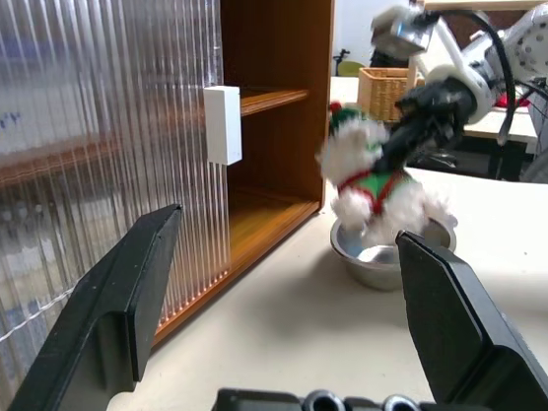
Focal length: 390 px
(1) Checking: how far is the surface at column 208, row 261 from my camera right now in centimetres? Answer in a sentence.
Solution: It's roughly 34.3 cm from the lens.
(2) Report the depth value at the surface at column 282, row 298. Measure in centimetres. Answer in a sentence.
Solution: That's 36.9 cm.
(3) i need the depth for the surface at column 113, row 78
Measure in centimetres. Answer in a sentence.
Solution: I'd say 22.4 cm.
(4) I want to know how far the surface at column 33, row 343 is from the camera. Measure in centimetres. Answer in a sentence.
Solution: It's 21.3 cm away.
